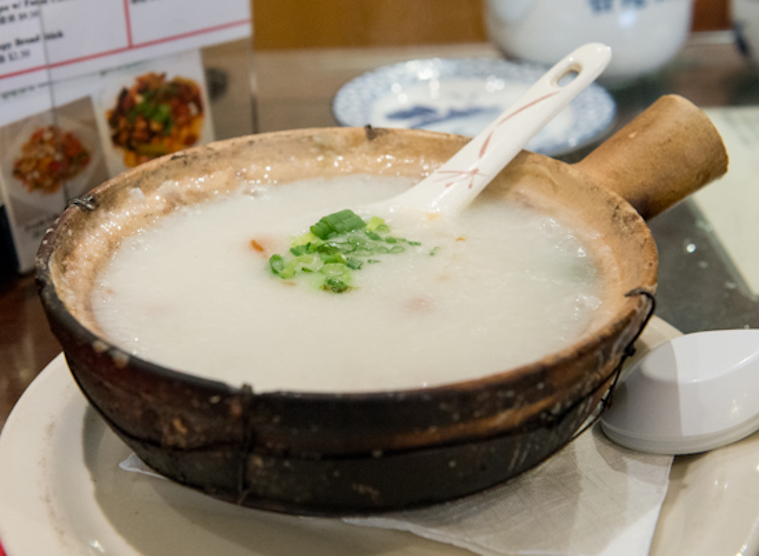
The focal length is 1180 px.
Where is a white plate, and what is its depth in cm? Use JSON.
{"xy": [465, 100], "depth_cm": 62.8}
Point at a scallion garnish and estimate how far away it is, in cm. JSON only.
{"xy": [338, 250], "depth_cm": 40.0}
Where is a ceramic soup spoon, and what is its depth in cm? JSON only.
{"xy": [503, 137], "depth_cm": 42.3}
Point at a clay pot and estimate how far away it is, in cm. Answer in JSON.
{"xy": [378, 422], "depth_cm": 30.0}
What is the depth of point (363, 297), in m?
0.374
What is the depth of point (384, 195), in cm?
44.2
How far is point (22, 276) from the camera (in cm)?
49.3
